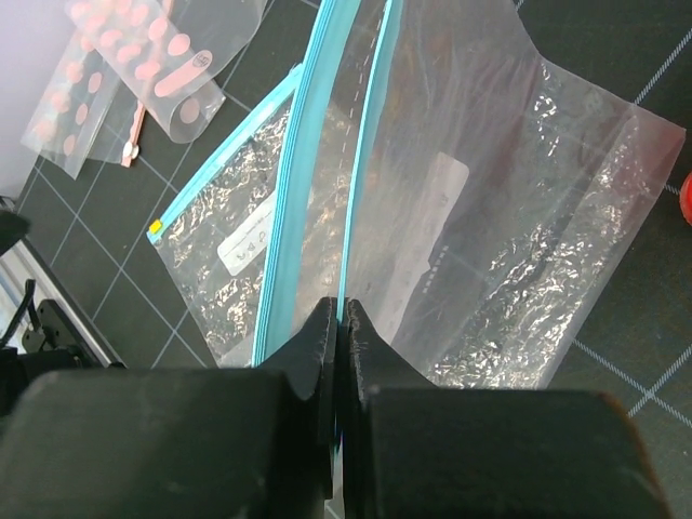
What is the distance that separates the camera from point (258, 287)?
373 mm

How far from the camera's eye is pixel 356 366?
0.085m

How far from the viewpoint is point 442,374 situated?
298mm

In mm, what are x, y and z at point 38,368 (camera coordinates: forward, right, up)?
(407, -300, -106)

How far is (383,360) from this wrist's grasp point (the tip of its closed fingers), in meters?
0.062

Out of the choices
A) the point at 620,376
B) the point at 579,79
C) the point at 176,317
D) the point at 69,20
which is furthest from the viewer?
the point at 69,20

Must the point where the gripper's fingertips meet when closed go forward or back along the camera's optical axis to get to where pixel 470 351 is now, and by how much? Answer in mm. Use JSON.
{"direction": "forward", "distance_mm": 141}

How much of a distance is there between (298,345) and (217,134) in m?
0.357

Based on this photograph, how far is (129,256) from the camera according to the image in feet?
1.469

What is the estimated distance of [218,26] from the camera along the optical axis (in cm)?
41.2

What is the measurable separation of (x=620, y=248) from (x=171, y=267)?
1.242 ft

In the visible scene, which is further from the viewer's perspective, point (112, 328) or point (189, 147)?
point (112, 328)

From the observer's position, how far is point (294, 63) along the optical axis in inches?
14.75

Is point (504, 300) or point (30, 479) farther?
point (504, 300)

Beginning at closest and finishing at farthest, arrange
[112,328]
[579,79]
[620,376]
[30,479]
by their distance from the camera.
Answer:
[30,479], [620,376], [579,79], [112,328]

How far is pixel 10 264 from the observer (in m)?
0.530

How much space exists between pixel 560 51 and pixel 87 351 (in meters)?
0.519

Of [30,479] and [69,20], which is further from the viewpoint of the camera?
[69,20]

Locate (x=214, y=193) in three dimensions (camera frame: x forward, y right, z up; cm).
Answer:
(40.1, -12.6, 6.3)

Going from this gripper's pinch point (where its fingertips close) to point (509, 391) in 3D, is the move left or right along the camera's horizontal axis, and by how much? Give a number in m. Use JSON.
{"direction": "right", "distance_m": 0.016}

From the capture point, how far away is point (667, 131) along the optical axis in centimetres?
25.5

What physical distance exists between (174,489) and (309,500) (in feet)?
0.129

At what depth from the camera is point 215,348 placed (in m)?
0.388

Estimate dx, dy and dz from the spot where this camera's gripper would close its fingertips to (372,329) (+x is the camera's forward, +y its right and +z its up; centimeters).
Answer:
(-3.8, 0.9, 0.0)

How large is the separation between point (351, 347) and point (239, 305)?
301mm

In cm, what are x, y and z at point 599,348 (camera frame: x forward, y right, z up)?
(26.2, 15.8, -5.6)

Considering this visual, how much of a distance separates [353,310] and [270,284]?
0.025 meters
